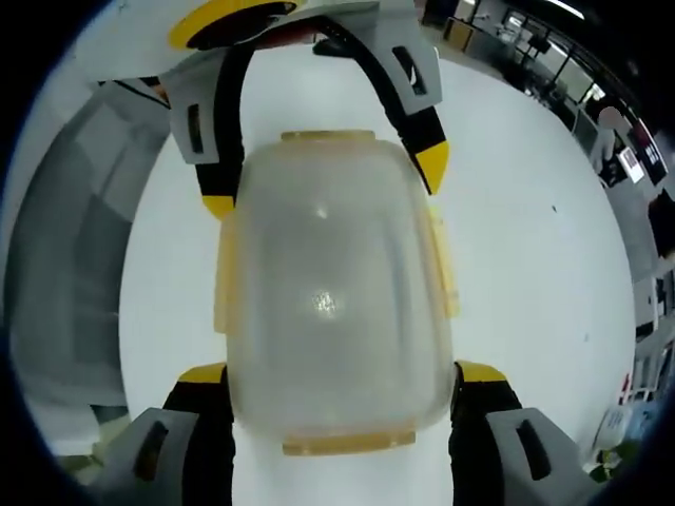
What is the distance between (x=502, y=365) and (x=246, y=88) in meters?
0.507

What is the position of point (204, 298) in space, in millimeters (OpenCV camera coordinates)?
(-116, 34, 162)

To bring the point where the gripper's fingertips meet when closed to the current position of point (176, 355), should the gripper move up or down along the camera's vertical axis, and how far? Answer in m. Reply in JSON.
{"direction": "down", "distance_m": 0.030}

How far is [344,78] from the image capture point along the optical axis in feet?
0.906

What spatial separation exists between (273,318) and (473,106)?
0.454 meters

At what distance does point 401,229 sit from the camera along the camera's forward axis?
0.143 metres

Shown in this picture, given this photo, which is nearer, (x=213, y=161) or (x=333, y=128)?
(x=213, y=161)

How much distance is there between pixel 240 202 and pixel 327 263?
0.244 ft

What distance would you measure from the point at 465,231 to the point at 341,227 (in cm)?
13.4

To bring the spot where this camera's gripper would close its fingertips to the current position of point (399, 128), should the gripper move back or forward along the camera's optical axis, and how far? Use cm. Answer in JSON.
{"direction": "back", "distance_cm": 3.2}

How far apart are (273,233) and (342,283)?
0.176 ft

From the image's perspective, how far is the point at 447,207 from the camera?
202 millimetres

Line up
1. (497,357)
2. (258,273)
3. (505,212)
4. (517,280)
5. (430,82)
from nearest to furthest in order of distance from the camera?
(430,82) < (258,273) < (497,357) < (517,280) < (505,212)

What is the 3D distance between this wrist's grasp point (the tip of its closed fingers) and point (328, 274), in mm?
50

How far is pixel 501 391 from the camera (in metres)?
0.061

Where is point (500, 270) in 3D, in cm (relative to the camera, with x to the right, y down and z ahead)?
(16.1, 1.1, 18.4)

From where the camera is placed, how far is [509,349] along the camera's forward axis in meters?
0.158

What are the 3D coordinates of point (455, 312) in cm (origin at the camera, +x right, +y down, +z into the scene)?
(9.5, 4.4, 16.5)

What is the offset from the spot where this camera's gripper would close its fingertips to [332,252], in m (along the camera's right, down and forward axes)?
(-0.016, -0.059, 0.008)

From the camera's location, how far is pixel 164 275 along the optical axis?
0.165m

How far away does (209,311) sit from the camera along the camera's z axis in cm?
15.9

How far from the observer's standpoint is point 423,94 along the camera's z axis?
77 millimetres

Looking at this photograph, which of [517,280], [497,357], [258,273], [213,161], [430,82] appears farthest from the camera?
[517,280]

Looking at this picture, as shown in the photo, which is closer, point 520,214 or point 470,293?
point 470,293

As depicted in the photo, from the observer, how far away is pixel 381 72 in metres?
0.069

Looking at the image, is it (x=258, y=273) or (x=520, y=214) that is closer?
(x=258, y=273)

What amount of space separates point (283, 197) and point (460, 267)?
0.525 ft
